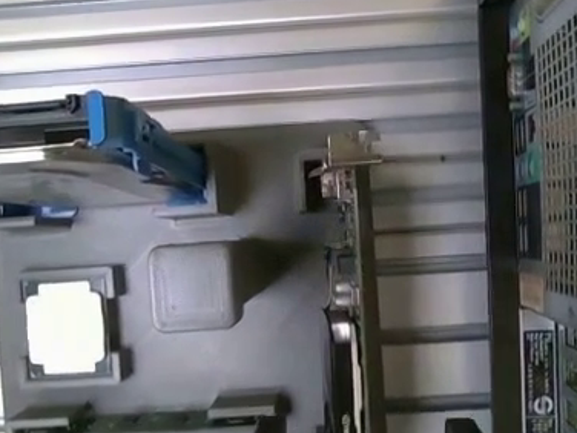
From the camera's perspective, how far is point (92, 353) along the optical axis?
326 mm

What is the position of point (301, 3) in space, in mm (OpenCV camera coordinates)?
(8, -119, 346)

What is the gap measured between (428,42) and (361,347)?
0.179 meters

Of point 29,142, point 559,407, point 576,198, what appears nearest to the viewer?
point 29,142

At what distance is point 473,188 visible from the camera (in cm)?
33.4

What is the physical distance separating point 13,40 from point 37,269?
134 millimetres

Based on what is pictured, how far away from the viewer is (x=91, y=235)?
0.345m

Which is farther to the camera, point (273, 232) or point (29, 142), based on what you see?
point (273, 232)

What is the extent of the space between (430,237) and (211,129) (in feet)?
0.452

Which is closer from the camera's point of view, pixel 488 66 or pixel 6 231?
pixel 488 66

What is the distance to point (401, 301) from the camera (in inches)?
13.27

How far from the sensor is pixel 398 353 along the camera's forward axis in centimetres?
33.6

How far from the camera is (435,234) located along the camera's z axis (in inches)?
13.22

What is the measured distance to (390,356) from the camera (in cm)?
33.7

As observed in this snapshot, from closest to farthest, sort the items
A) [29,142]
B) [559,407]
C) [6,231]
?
[29,142] → [559,407] → [6,231]

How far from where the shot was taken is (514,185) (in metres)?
0.315

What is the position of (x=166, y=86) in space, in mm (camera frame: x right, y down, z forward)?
(-69, -73, 352)

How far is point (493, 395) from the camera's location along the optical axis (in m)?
0.313

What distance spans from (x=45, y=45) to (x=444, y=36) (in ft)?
0.748

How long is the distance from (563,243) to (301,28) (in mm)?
187

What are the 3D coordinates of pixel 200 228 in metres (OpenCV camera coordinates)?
(-0.049, 0.007, 0.340)

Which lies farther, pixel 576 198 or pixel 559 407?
pixel 559 407

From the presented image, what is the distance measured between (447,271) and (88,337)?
200 mm
